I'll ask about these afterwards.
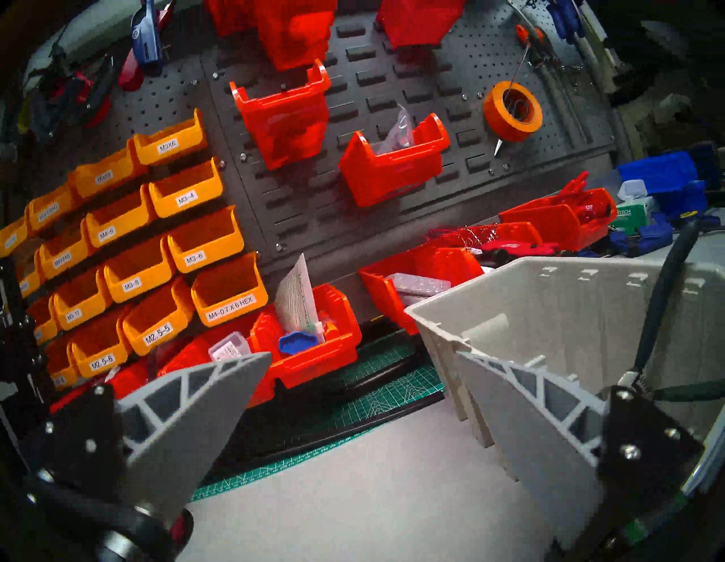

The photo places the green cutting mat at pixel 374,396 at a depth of thirty-six centimetres.
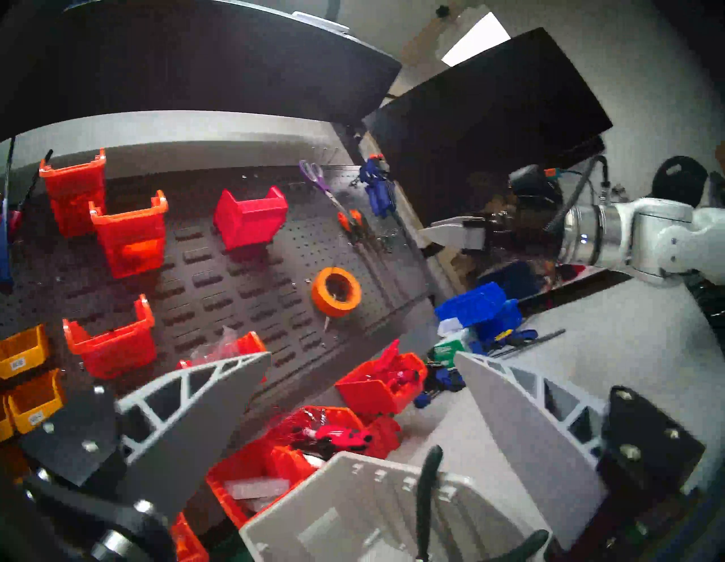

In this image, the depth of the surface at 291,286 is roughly sixty-two centimetres.
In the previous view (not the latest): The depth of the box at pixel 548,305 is twenty-six centimetres.
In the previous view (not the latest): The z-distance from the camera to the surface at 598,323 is twenty centimetres.
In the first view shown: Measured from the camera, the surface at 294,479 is twenty-six centimetres away.
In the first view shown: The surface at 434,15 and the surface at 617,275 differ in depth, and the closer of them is the surface at 617,275.
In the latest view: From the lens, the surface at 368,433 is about thirty-five centimetres away.
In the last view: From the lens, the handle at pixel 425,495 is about twenty centimetres away.
